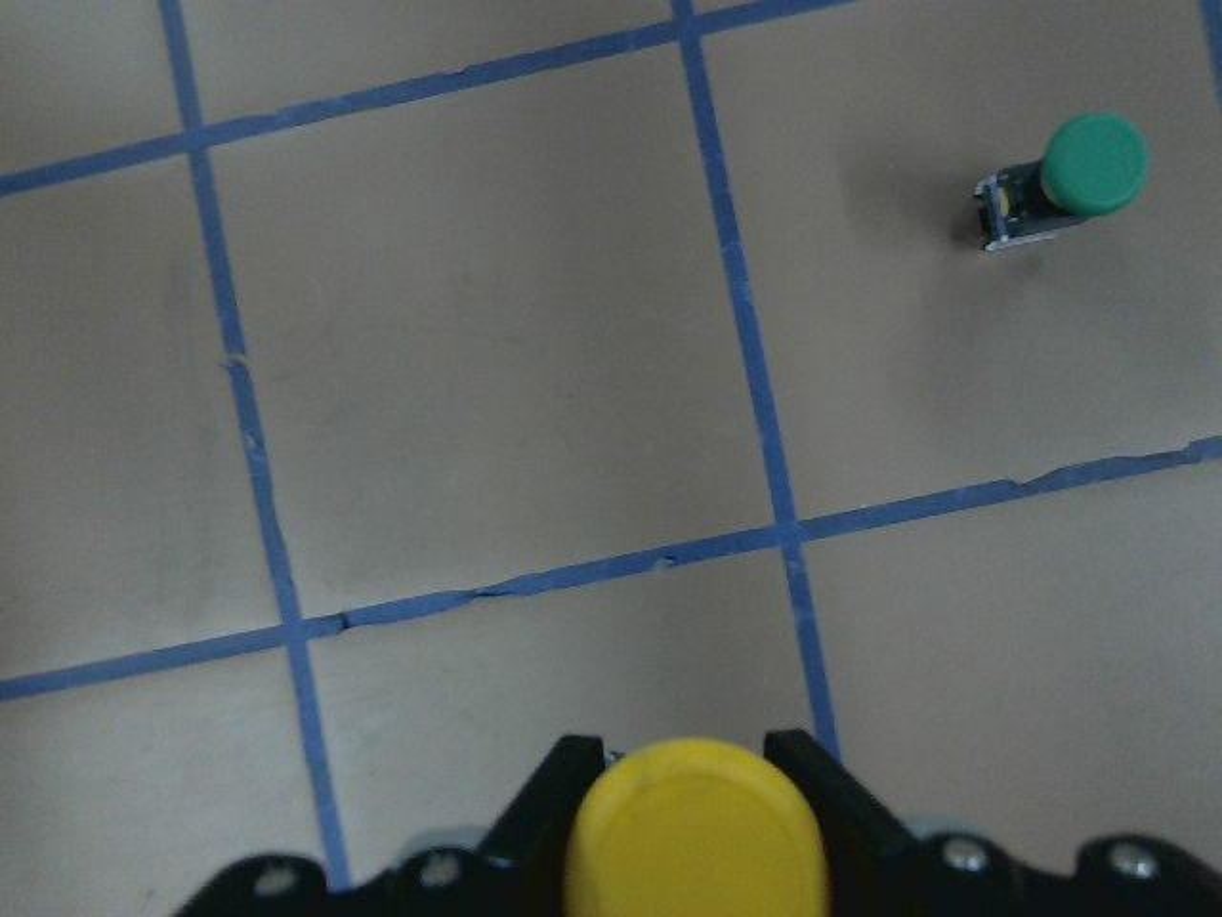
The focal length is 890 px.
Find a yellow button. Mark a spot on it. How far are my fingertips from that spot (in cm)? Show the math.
Where the fingertips would meet: pixel (680, 778), depth: about 16.0 cm
Yellow button: pixel (694, 830), depth: about 13.0 cm
Ahead = object depth - fingertip depth = 13.0 - 16.0 = -3.0 cm
Right of the fingertips: about 0.0 cm
Down from the fingertips: about -0.3 cm
Total distance = sqrt(ahead^2 + right^2 + down^2) = sqrt((-3.0)^2 + 0.0^2 + (-0.3)^2) = 3.0 cm
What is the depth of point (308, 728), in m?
0.43
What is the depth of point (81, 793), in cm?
43.2
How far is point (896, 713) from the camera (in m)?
0.41
